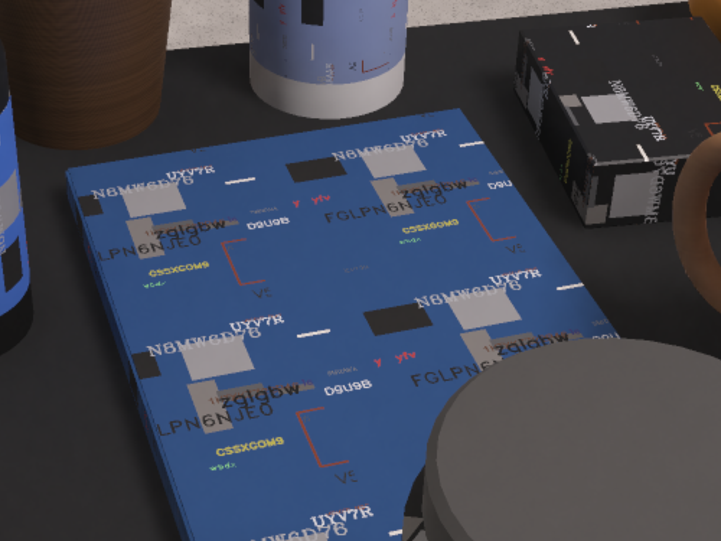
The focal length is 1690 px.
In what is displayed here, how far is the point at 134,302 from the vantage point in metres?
0.523

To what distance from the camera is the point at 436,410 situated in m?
0.489

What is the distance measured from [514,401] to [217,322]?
7.98 inches

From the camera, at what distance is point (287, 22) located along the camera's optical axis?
614 millimetres

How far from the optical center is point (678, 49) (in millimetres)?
629

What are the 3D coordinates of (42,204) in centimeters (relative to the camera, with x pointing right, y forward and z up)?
(-11.1, 58.5, 2.3)

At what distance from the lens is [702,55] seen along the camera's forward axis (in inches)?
24.63

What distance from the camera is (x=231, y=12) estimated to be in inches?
90.05

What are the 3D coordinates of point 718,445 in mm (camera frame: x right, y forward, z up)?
(67, 321, -33)

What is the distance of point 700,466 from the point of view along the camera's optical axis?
0.316m

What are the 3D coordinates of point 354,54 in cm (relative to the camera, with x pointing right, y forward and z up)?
(-0.2, 61.9, 7.9)

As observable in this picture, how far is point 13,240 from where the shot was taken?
50.4 cm

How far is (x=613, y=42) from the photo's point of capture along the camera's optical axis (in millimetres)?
631
